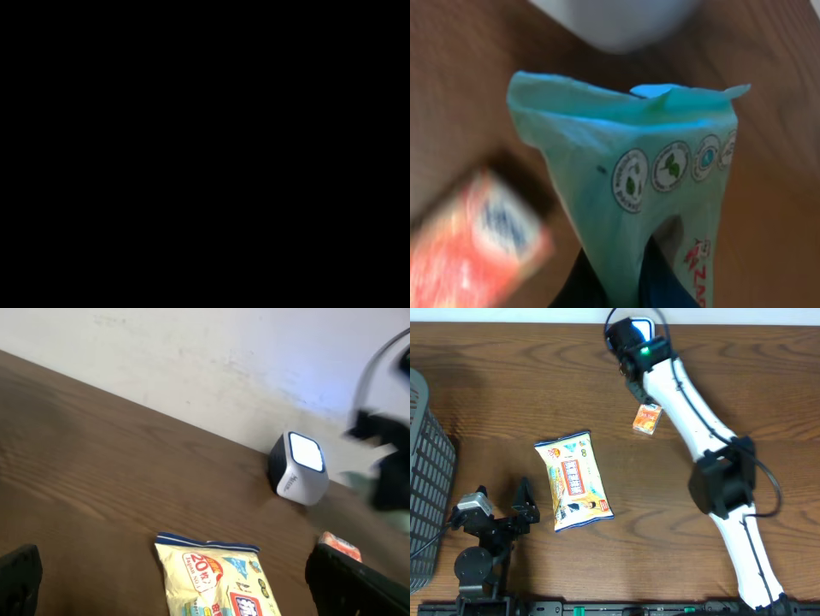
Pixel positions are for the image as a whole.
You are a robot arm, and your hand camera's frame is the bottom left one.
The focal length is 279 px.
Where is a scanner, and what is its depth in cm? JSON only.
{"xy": [298, 468], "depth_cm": 48.1}
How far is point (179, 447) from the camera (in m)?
0.511
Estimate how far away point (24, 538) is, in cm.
26.0
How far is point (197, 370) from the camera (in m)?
0.561
